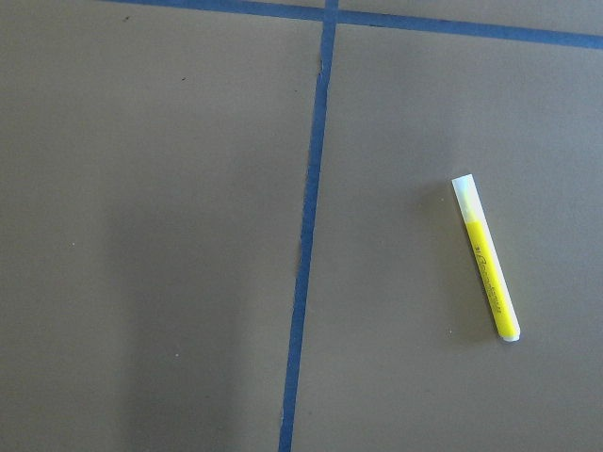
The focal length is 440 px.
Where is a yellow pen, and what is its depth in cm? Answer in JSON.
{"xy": [482, 245], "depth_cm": 33.2}
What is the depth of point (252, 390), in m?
0.345
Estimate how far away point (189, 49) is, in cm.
34.0
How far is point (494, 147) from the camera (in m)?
0.338
